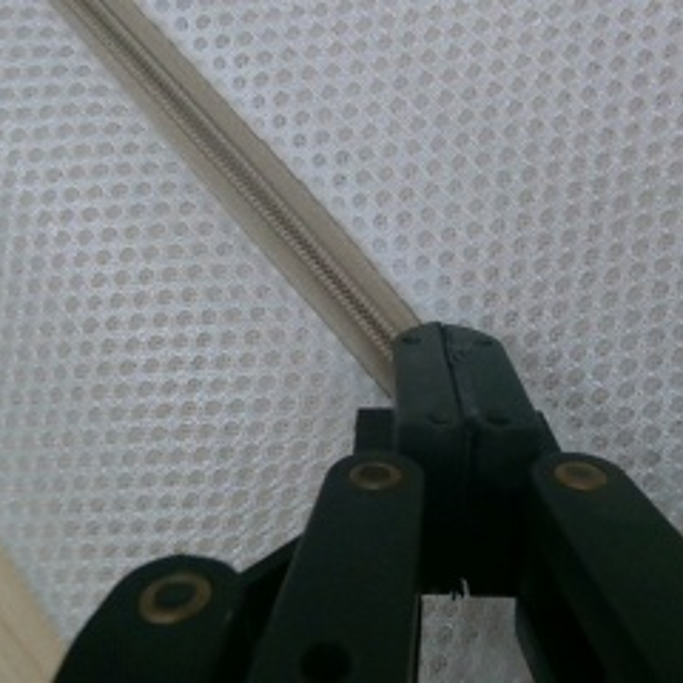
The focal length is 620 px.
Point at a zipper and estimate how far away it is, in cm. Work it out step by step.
Location: (240, 172)
Edge pixels: (220, 198), (271, 153)
Size in pixels = √((271 - 220)² + (198 - 153)²) = 68 px
Physical size ≈ 1.4 cm
Depth = focal length · physical size / size in pixels = 620 · 1.4 / 68 = 12.8 cm
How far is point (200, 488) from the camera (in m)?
0.12
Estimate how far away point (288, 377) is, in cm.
11.9
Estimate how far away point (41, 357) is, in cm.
12.9
